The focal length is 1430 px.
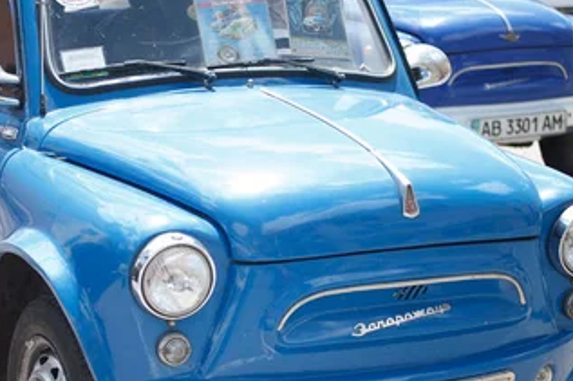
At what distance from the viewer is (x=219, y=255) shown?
3952mm

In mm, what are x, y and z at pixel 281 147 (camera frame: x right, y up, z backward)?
(-17, 134, -4418)

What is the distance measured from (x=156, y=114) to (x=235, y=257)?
0.91 m

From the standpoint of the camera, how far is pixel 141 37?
496cm

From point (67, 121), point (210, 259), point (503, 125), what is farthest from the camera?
point (503, 125)

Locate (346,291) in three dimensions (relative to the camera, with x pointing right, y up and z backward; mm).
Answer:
(169, -287, -4058)

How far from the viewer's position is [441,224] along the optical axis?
4181mm

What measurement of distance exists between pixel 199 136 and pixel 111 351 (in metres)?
0.86

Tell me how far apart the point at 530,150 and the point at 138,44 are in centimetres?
657

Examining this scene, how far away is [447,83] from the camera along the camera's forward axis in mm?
8938

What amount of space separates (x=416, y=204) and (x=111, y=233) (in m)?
0.89

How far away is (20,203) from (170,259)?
0.79 meters

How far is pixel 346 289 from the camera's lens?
160 inches

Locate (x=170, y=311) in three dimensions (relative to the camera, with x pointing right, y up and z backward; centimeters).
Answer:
(-31, -33, -386)

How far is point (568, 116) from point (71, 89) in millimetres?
5176

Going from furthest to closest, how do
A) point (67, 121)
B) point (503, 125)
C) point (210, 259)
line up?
1. point (503, 125)
2. point (67, 121)
3. point (210, 259)

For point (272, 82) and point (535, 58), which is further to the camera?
point (535, 58)

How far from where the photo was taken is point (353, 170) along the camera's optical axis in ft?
14.0

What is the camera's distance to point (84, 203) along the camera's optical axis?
4.16m

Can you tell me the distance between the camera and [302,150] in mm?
4390

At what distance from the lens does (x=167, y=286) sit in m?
3.88

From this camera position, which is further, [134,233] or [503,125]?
[503,125]

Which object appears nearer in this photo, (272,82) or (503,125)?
(272,82)
